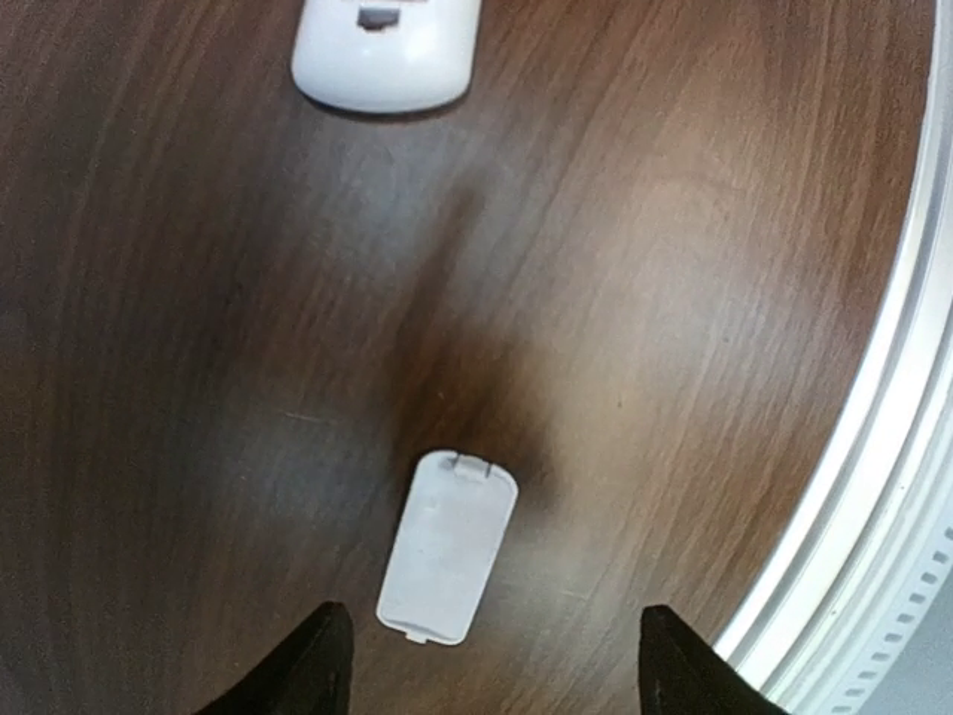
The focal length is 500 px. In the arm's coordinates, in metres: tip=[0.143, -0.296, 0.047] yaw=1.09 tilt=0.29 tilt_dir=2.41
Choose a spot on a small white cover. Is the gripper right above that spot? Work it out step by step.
Small white cover: pixel (462, 499)
Where the gripper would land: (484, 543)
Error right in the picture ≈ -0.006 m
Error up in the picture ≈ 0.014 m
Picture right, in the arm's axes = (cos(yaw), sin(yaw)) = (cos(1.09), sin(1.09)) = (0.462, 0.887)
Picture up, in the arm's axes = (-sin(yaw), cos(yaw)) = (-0.887, 0.462)
Move = error right × picture right + error up × picture up = -0.006 × (0.462, 0.887) + 0.014 × (-0.887, 0.462) = (-0.015, 0.001) m
Goal = tip + move = (0.143, -0.296) + (-0.015, 0.001) = (0.128, -0.295) m
Distance to move = √((-0.015)² + 0.001²) = 0.015 m
Lined up (within 0.02 m)? 0.015 < 0.02, so yes
